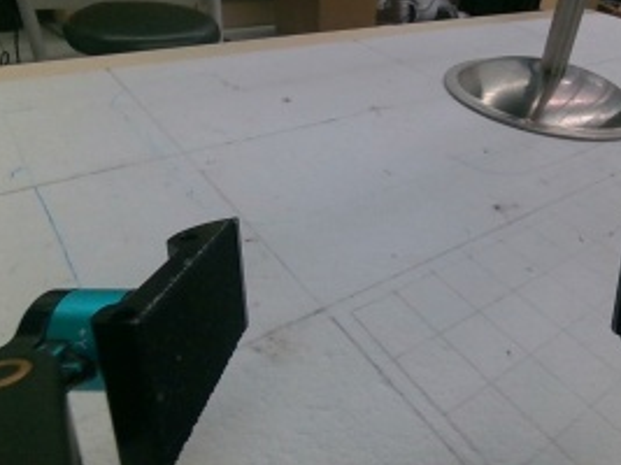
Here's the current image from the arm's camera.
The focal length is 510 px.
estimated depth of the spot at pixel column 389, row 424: 0.139 meters
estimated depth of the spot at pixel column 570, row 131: 0.294 meters
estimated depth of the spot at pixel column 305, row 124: 0.293 meters
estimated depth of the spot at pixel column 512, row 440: 0.135 meters
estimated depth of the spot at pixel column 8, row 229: 0.207 meters
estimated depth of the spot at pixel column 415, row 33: 0.461 meters
